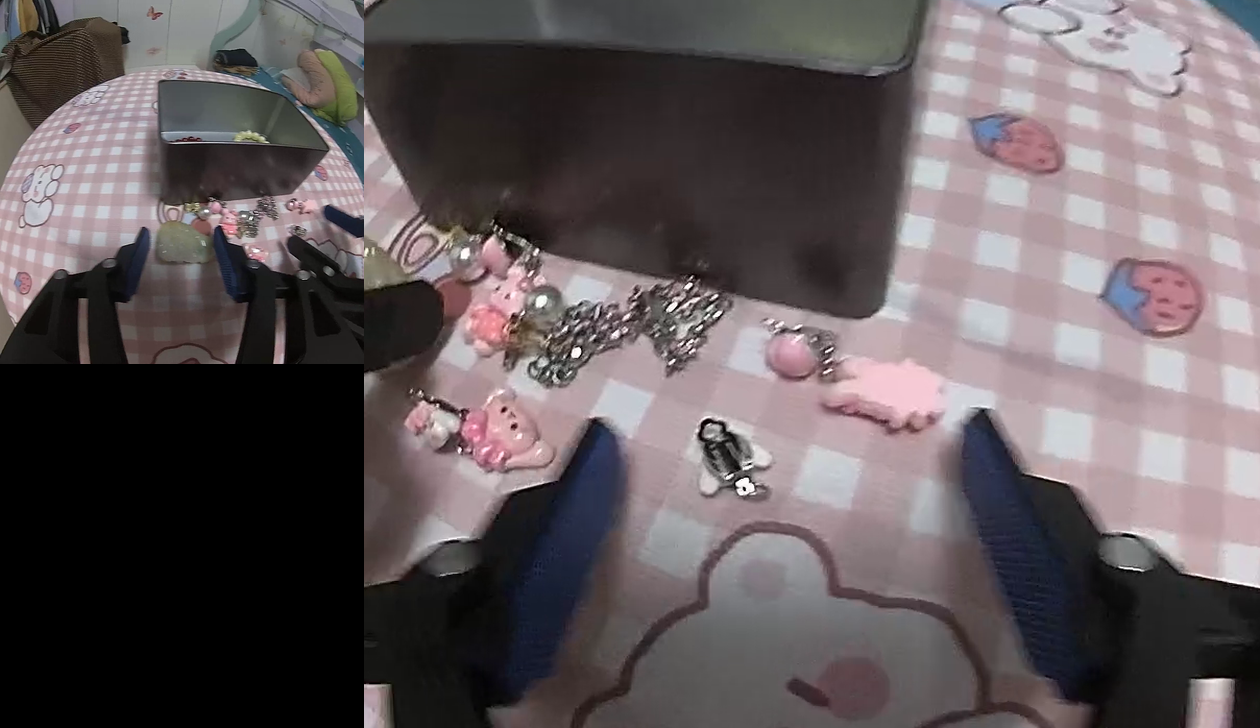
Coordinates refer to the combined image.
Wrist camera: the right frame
Is the small silver charm seen at (725, 458) in excess of 30 centimetres from the lens? (yes/no)
Answer:
No.
Give the depth of pixel (1021, 611) relative to the camera. Give it in centimeters. Answer in a sentence.
Answer:
From the viewpoint of this photo, pixel (1021, 611) is 8.8 centimetres away.
What is the distance between the camera and pixel (953, 260), in centimeters? Answer in a sentence.
Answer:
From the viewpoint of this photo, pixel (953, 260) is 16.4 centimetres away.
Please verify whether the lens is less than 20 centimetres from pixel (372, 311). (yes/no)
Answer:
Yes.
Say whether pixel (829, 475) is located less than 27 centimetres from the camera that shot this. (yes/no)
Answer:
Yes.
Compare the depth of pixel (1047, 2) and pixel (606, 485); which is closer to the camera? Answer in a sentence.
Answer:
Of pixel (1047, 2) and pixel (606, 485), the one in front from the camera's view is pixel (606, 485).
